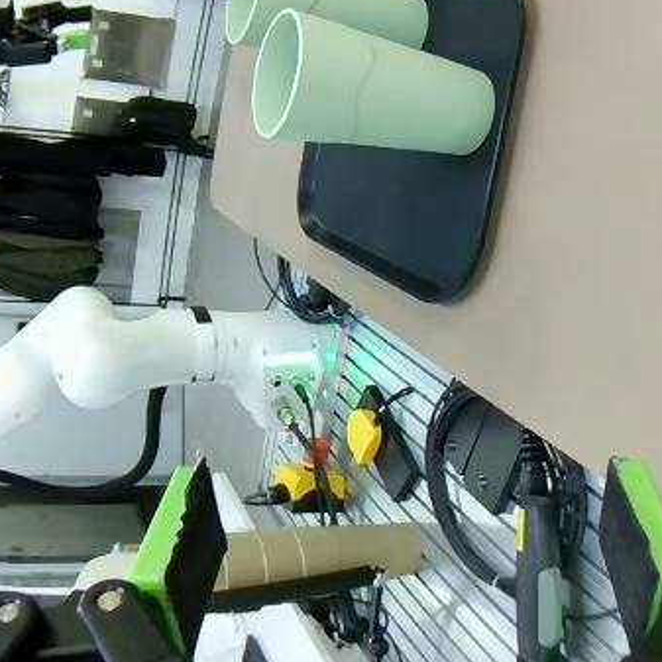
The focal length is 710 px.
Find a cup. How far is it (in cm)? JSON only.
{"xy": [334, 83], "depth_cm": 43.2}
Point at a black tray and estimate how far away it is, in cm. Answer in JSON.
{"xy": [403, 215], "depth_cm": 61.1}
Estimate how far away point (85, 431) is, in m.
4.502
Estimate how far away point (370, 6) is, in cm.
56.6
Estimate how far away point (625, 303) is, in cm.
39.7
